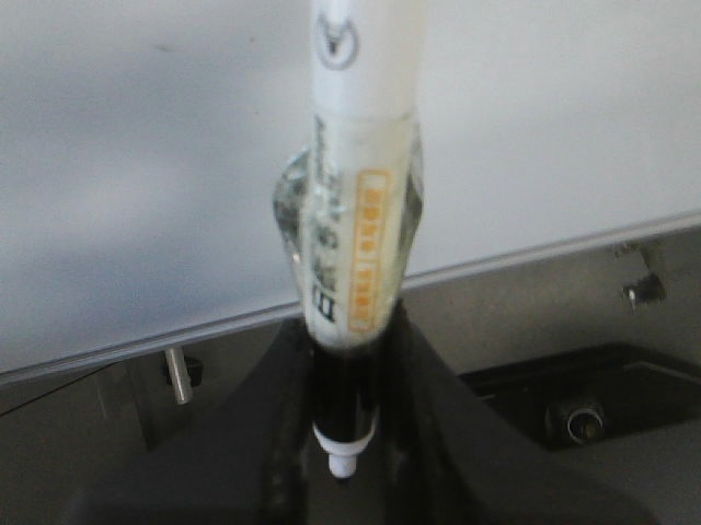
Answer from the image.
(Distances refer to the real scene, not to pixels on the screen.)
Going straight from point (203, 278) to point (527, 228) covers 16.3cm.
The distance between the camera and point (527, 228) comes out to 27.4cm.
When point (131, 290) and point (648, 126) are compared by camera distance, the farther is point (131, 290).
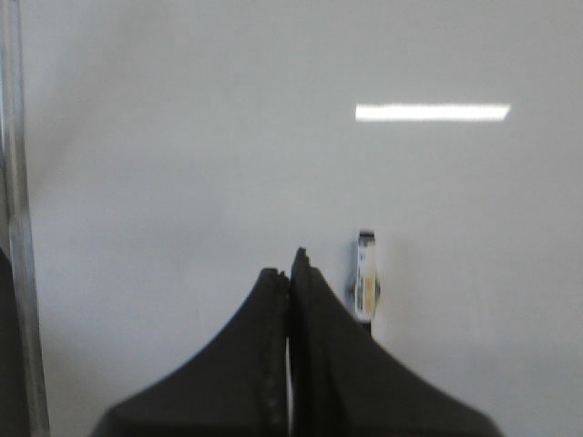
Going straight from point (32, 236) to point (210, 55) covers 23.9cm.
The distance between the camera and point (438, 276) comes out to 40.0cm.
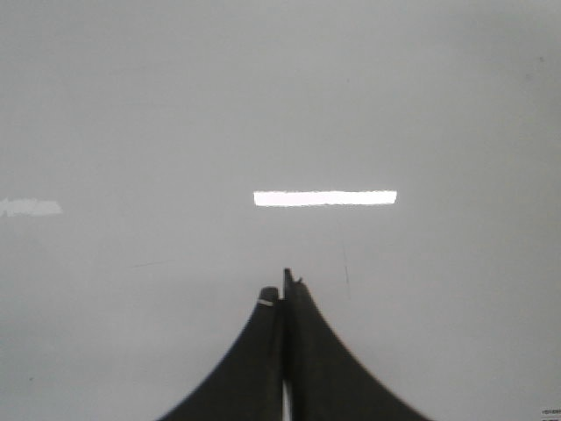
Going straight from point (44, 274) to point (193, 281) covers 12.7cm.
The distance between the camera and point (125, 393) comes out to 36.1cm.
